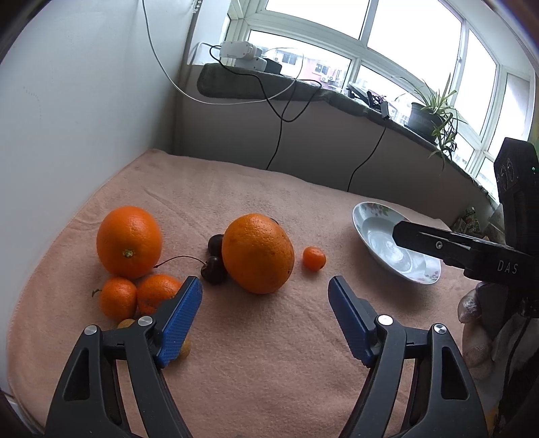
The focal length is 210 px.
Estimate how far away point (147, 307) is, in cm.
12.4
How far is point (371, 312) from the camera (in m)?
0.077
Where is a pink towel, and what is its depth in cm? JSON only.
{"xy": [255, 363], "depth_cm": 13.3}
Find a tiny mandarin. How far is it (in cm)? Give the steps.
Position in the image: (314, 258)
Edge pixels: (314, 246), (314, 272)
Span in pixels = 272 − 246 = 26 px
Actual span ≈ 2.9 cm
Depth = focal length × actual span ÷ span in pixels = 210 × 2.9 ÷ 26 = 23.4 cm
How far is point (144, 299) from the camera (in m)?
0.125
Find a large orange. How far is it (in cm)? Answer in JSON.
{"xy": [257, 253], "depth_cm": 15.8}
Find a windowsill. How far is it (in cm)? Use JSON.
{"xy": [303, 90], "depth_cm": 41.0}
